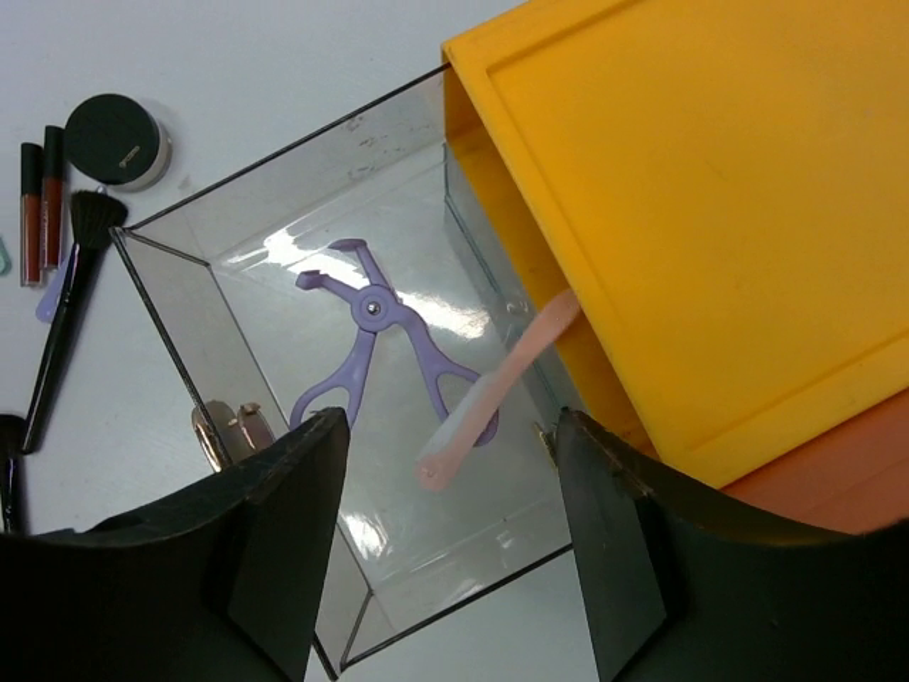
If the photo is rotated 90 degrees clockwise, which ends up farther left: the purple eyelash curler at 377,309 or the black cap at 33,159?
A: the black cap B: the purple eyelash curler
B
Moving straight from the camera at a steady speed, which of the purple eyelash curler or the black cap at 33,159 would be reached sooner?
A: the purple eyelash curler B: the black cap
A
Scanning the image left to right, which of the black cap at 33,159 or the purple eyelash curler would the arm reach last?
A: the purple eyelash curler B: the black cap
A
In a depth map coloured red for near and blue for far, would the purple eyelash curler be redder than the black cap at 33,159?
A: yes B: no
A
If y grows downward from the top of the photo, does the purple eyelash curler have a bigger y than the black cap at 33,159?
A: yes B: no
A
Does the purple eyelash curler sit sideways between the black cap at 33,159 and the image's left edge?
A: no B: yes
A
